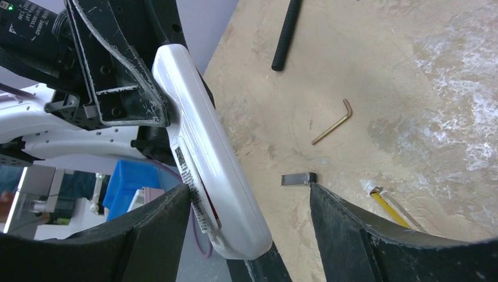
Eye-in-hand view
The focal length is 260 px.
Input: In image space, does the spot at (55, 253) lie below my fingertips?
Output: Yes.
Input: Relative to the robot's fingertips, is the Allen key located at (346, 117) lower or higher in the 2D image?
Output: Higher.
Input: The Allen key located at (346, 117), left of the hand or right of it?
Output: Right.
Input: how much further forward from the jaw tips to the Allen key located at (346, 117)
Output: 5.0 inches.
